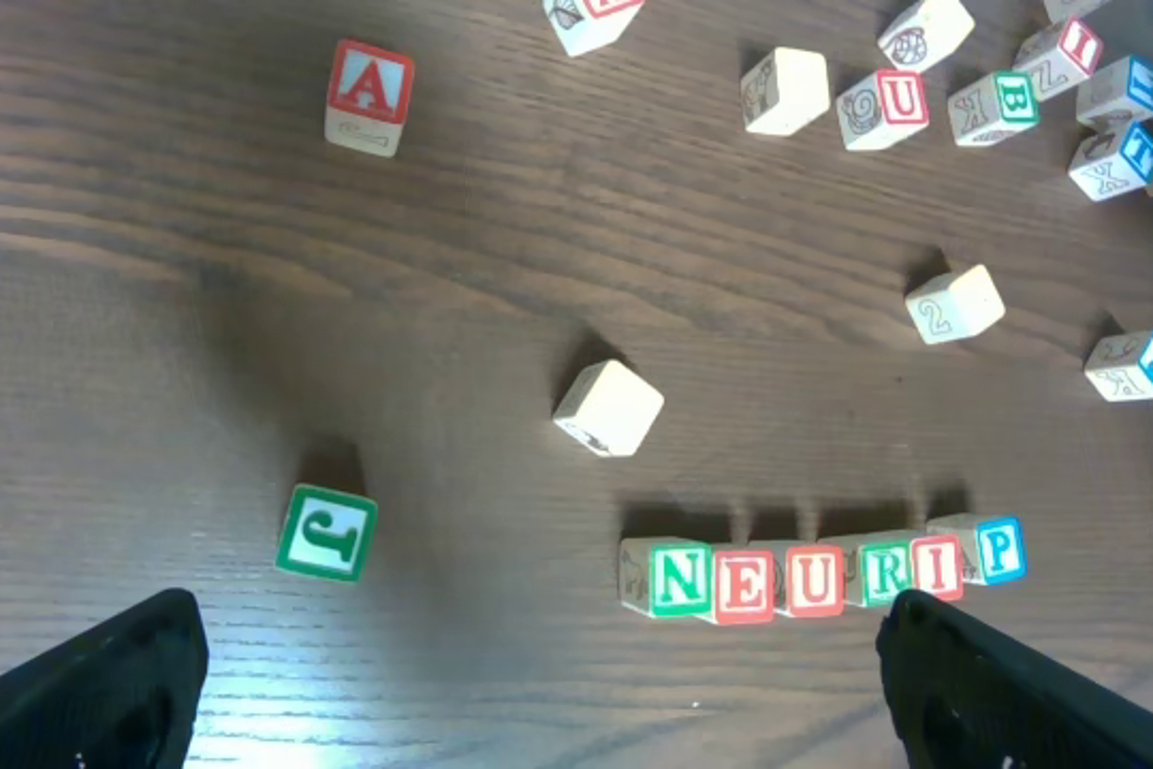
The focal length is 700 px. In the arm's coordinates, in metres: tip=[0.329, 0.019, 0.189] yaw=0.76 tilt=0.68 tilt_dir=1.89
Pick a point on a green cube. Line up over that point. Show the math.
Green cube: pixel (329, 522)
Going straight down, the gripper lands at: (373, 535)
Error right in the picture: about -0.019 m
Error up in the picture: about 0.007 m
Picture right, in the arm's axes = (cos(yaw), sin(yaw)) = (cos(0.76), sin(0.76)) = (0.725, 0.689)
Picture up, in the arm's axes = (-sin(yaw), cos(yaw)) = (-0.689, 0.725)
Move = error right * picture right + error up * picture up = -0.019 * (0.725, 0.689) + 0.007 * (-0.689, 0.725) = (-0.019, -0.008) m
Target = tip + move = (0.329, 0.019) + (-0.019, -0.008) = (0.310, 0.011) m
Distance to move = sqrt((-0.019)^2 + (-0.008)^2) = 0.021 m
Lined up before moving (within 0.02 m)? 0.021 >= 0.02, so no
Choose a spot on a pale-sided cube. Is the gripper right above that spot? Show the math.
Pale-sided cube: pixel (784, 86)
Going straight down, the gripper lands at: (373, 535)
Error right in the picture: about 0.181 m
Error up in the picture: about 0.213 m
Picture right, in the arm's axes = (cos(yaw), sin(yaw)) = (cos(0.76), sin(0.76)) = (0.725, 0.689)
Picture up, in the arm's axes = (-sin(yaw), cos(yaw)) = (-0.689, 0.725)
Move = error right * picture right + error up * picture up = 0.181 * (0.725, 0.689) + 0.213 * (-0.689, 0.725) = (-0.016, 0.279) m
Target = tip + move = (0.329, 0.019) + (-0.016, 0.279) = (0.313, 0.298) m
Distance to move = sqrt((-0.016)^2 + 0.279^2) = 0.279 m
Lined up (within 0.02 m)? 0.279 >= 0.02, so no
